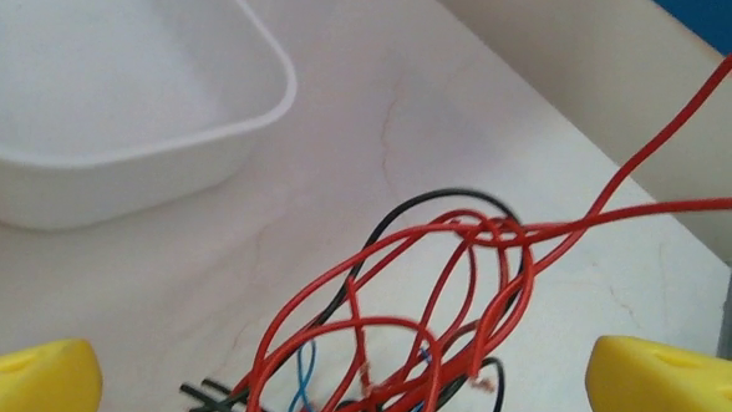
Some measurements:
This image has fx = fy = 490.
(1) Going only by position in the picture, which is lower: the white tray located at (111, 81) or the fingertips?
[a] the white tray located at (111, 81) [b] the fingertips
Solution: [b] the fingertips
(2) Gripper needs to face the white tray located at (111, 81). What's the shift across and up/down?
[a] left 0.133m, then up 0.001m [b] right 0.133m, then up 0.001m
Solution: [a] left 0.133m, then up 0.001m
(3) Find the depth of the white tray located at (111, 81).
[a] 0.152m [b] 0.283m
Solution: [b] 0.283m
